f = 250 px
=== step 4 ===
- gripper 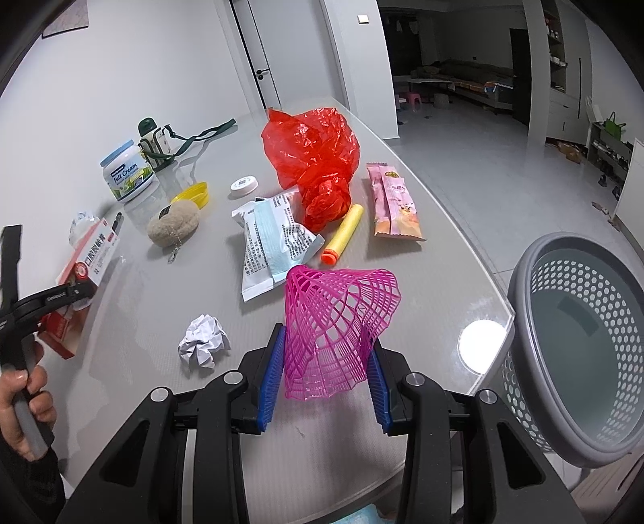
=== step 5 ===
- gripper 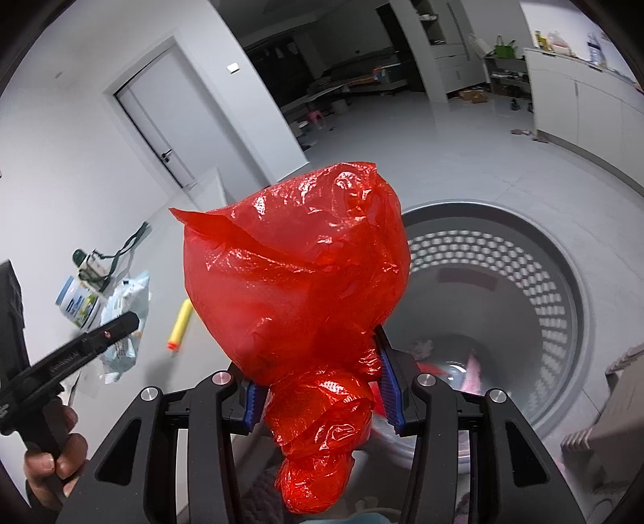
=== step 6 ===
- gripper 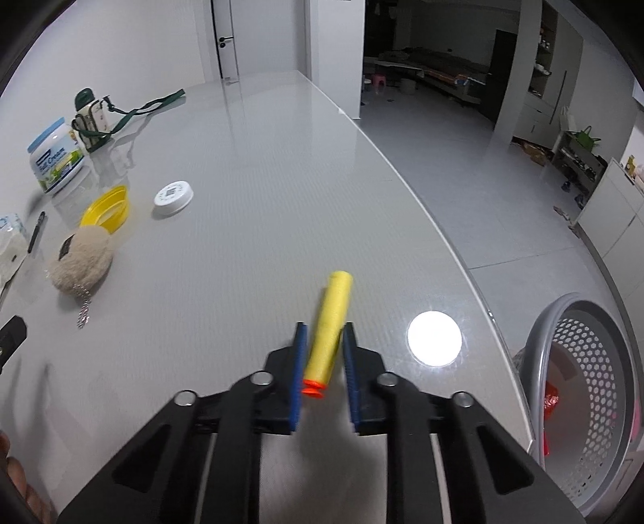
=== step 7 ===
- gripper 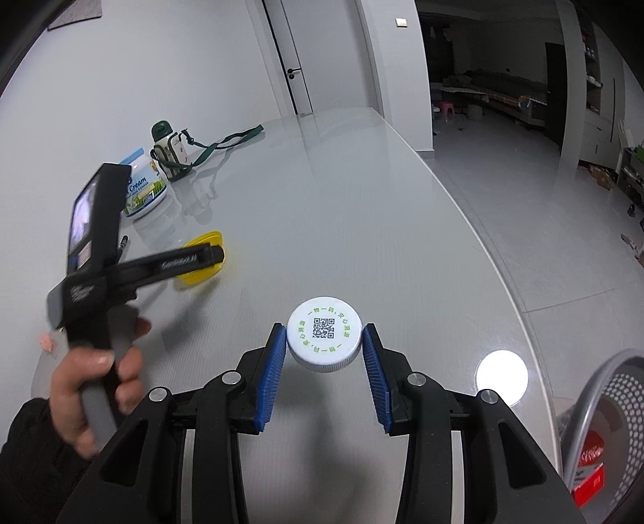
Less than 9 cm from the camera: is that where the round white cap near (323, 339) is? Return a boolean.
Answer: False
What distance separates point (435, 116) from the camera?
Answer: 299.6 cm.
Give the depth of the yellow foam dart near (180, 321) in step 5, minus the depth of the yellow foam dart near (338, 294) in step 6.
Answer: 13.0 cm.
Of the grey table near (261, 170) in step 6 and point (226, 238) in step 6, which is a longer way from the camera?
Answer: The grey table near (261, 170) in step 6.
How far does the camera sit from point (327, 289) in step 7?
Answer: 22.1 cm.
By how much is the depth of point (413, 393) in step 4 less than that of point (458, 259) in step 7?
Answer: 14.3 cm.
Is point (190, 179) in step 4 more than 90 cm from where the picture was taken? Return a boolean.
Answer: False
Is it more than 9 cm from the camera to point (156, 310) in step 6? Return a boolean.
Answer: True
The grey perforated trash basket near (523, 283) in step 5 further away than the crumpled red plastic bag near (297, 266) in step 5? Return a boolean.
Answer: True
